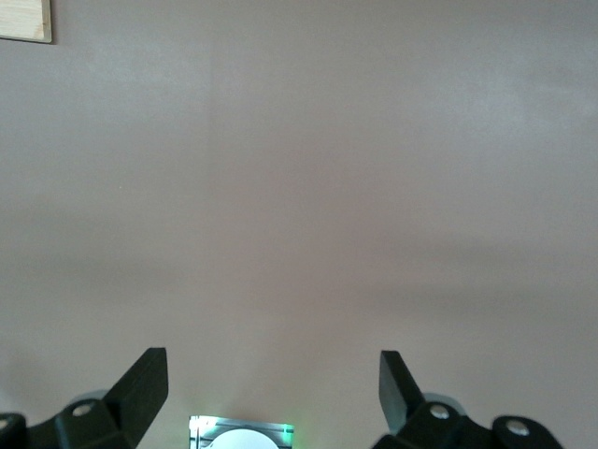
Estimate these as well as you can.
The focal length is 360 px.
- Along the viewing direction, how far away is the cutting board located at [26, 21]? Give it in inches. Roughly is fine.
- Its depth is about 20 in.
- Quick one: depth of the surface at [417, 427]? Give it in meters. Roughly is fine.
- I'd estimate 0.10 m.
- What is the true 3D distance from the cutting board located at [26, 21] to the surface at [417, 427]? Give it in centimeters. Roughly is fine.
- That's roughly 69 cm.
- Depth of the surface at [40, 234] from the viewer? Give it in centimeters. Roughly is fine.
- Maybe 60 cm.
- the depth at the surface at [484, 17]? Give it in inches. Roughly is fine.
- Roughly 20 in from the viewpoint.
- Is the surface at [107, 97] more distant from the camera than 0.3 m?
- yes
